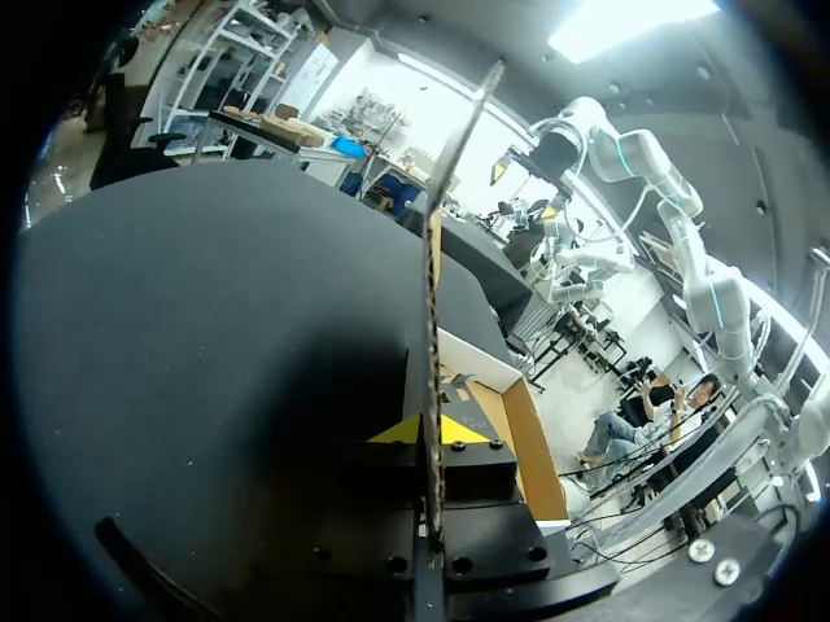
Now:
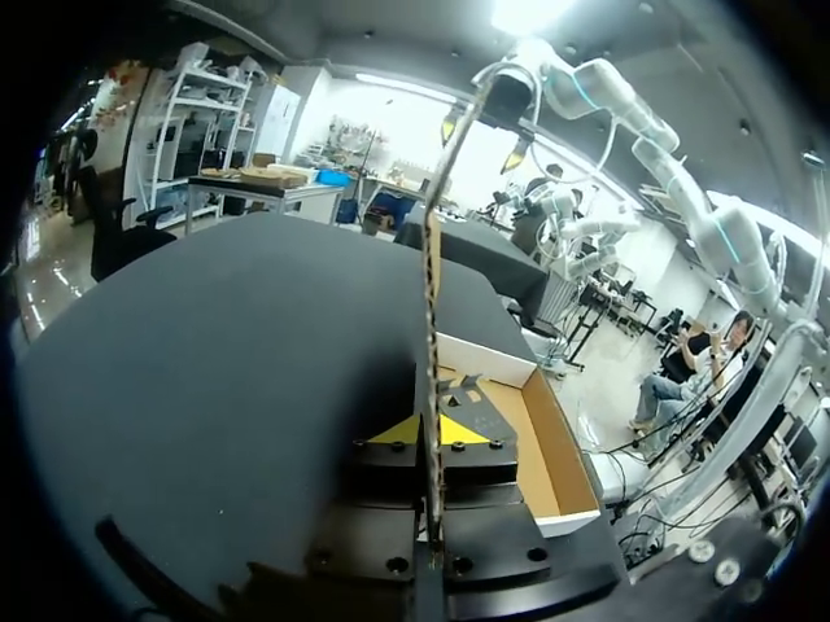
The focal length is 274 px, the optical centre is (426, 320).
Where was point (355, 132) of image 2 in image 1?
[380, 109]
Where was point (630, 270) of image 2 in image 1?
[610, 309]
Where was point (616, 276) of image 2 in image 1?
[595, 312]
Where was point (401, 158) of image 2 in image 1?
[417, 146]
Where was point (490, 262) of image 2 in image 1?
[481, 267]
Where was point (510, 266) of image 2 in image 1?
[499, 276]
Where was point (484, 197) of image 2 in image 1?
[489, 205]
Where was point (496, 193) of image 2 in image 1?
[501, 203]
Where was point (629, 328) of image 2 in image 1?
[595, 364]
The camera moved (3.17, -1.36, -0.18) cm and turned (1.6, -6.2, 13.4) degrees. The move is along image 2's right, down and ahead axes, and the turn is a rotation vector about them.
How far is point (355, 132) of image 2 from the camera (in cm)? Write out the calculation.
Match in image 1: (380, 109)
Lens distortion: too large to triangulate
Depth by eye ~ 378.3 cm
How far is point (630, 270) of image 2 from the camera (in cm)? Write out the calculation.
Match in image 1: (610, 309)
Lens distortion: too large to triangulate
Depth by eye ~ 473.4 cm
